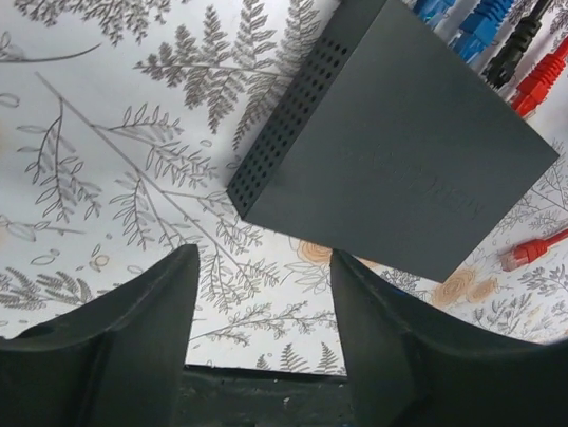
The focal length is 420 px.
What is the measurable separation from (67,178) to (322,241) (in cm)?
11.2

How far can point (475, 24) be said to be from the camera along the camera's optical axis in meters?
0.17

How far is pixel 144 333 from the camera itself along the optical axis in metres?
0.09

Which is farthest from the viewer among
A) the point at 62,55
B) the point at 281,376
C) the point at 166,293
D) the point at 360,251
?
the point at 281,376

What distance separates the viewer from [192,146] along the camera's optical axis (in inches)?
6.64

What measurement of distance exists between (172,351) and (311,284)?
0.486ft

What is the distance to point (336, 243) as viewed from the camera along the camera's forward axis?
0.657ft

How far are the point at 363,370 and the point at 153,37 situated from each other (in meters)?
0.12

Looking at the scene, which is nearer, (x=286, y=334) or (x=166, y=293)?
(x=166, y=293)

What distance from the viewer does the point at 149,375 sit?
3.66 inches

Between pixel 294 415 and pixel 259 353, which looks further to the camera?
pixel 294 415

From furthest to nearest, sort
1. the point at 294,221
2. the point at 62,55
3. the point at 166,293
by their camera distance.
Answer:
the point at 294,221, the point at 62,55, the point at 166,293

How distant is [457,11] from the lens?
18.1cm

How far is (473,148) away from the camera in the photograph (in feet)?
0.66

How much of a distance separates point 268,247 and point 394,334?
0.472 feet

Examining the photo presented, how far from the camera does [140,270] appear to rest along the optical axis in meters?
0.20

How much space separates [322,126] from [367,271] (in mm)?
63

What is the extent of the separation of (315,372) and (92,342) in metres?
0.28

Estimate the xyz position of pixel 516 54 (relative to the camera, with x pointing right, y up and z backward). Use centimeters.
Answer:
(10.7, 7.3, -19.1)

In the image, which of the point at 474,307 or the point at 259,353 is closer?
the point at 259,353

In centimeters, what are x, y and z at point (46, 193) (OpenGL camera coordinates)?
(-9.2, 0.7, -15.5)

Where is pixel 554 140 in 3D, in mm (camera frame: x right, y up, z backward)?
(172, 47, -267)

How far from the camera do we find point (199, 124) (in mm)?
164
